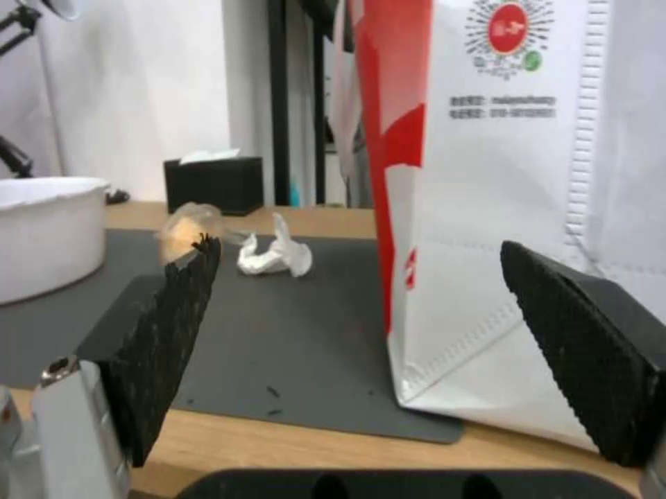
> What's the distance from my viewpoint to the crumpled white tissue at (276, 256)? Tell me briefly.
Depth: 47.0 centimetres.
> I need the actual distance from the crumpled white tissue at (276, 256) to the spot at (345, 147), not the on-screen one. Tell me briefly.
About 15.8 centimetres apart.
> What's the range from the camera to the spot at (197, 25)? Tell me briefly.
Its depth is about 87.4 centimetres.
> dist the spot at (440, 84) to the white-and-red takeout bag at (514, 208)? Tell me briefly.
roughly 7.5 centimetres
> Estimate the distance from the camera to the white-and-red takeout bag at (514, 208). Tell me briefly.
It's roughly 20.8 centimetres from the lens.
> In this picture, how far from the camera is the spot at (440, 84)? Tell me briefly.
21.6 centimetres or so.
